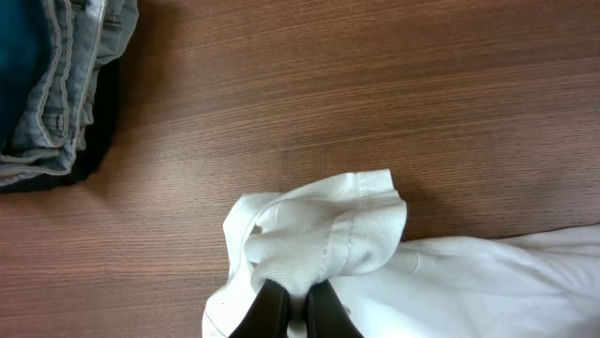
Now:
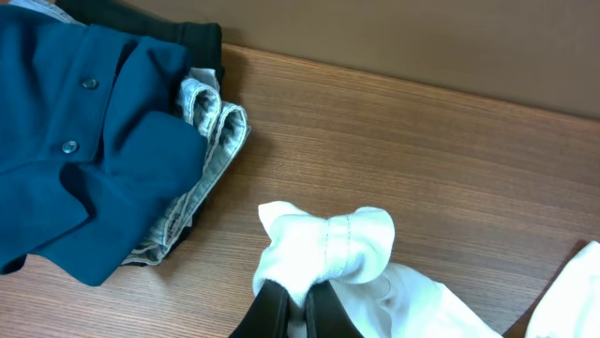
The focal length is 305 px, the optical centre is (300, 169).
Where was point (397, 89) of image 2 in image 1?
out of view
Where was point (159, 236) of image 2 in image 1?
[38, 135]
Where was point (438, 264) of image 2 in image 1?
[421, 83]
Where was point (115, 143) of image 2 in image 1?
out of view
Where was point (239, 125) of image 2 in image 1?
out of view
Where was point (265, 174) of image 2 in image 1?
[177, 45]
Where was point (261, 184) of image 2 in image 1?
[175, 59]
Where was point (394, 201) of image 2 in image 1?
[344, 22]
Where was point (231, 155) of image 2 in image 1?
[98, 19]
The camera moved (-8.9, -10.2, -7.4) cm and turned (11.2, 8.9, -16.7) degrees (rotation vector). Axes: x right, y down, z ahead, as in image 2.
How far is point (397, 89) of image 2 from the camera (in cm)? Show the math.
Same point in image 1: out of view, so can't triangulate
Estimated depth ~ 41.3 cm
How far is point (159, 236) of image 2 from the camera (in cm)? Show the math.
Same point in image 1: (38, 135)
Lens distortion: small
With the camera's turn undone = (38, 135) rotated by (-11.2, -8.9, 16.7) degrees = (-31, 102)
Shift in x = -31 - 159 = -190 px
Pixels from centre = -31 - 300 = -331 px
Depth = (focal length * move right - pixels from centre * move ahead) / shift = (305 * (-8.9) - (-331) * (-7.4)) / (-190) = (-2714.5 - 2449.4) / (-190) = -5163.9 / (-190) = 27.2 cm
